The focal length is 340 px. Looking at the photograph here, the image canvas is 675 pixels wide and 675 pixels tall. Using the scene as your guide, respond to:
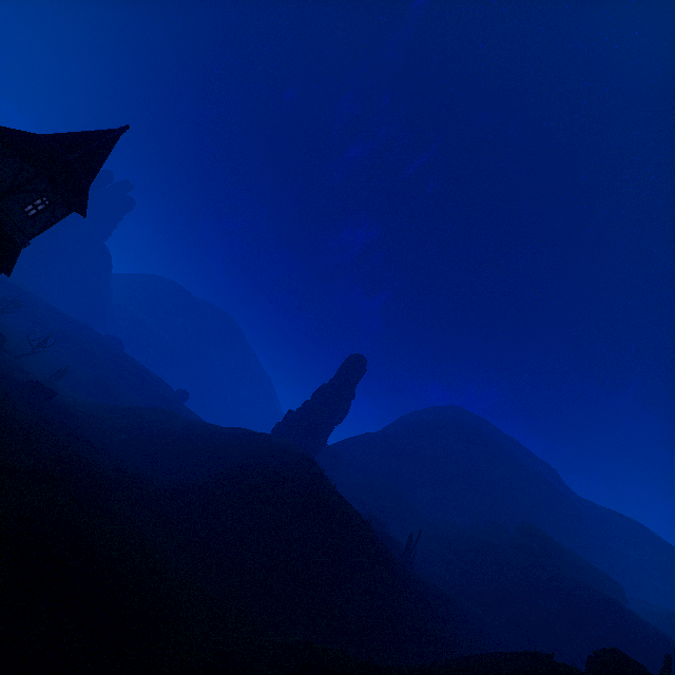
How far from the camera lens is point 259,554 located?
29297 millimetres

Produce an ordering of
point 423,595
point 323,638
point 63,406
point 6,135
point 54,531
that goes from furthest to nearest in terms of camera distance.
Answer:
point 63,406
point 423,595
point 323,638
point 6,135
point 54,531

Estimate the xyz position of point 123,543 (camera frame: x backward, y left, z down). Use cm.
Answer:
(-1950, 1234, 1191)

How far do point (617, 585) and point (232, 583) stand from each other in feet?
215

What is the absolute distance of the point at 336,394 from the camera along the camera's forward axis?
251ft

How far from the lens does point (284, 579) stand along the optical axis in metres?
27.6

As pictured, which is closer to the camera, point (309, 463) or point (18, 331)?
point (309, 463)

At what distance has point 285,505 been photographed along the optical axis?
34719 mm

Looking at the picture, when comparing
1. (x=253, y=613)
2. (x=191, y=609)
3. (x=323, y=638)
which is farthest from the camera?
(x=323, y=638)

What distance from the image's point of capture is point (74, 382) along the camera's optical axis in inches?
2781

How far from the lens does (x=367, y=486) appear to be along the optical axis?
76.1 metres

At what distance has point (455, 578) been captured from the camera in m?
49.9

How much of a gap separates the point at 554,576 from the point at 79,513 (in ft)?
193

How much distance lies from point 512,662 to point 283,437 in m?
48.3

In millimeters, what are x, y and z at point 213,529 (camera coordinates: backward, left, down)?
(-31094, 11417, 17733)

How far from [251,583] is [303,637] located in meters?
5.40

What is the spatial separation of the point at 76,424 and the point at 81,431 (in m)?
2.76

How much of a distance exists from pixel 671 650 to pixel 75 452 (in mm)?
69141

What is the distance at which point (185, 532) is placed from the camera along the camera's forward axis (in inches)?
1159

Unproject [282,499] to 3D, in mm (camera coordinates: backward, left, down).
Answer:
(-35750, 5865, 17149)

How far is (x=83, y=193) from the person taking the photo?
21656 millimetres

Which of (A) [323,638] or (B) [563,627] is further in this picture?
(B) [563,627]

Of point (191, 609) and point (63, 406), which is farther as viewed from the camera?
point (63, 406)
